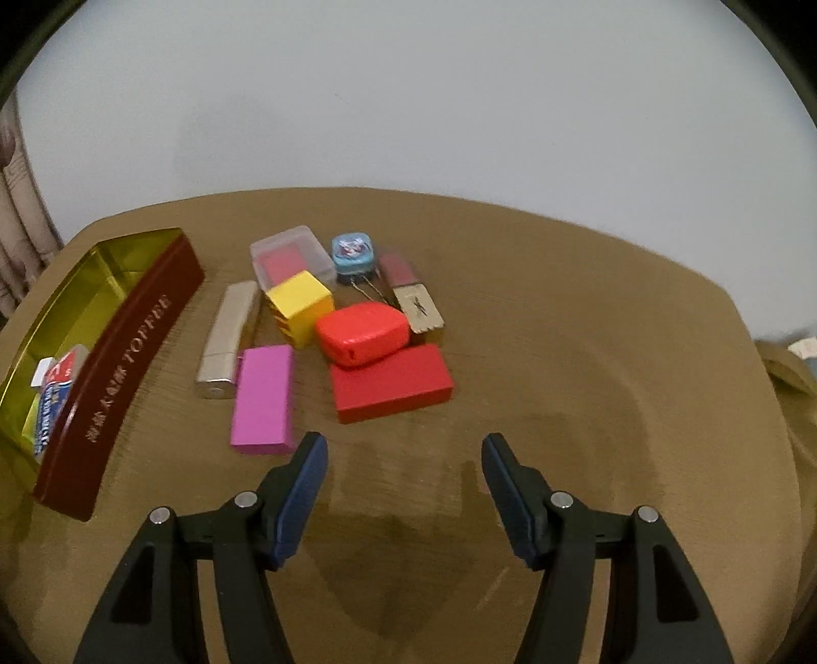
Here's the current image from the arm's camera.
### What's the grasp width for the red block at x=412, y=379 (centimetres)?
3.1

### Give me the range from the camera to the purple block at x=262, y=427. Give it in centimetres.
15.0

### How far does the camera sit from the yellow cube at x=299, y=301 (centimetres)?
18.2

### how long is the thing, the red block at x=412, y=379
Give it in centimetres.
6.3

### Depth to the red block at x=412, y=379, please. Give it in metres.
0.172

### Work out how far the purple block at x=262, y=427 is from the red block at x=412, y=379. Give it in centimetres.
8.5

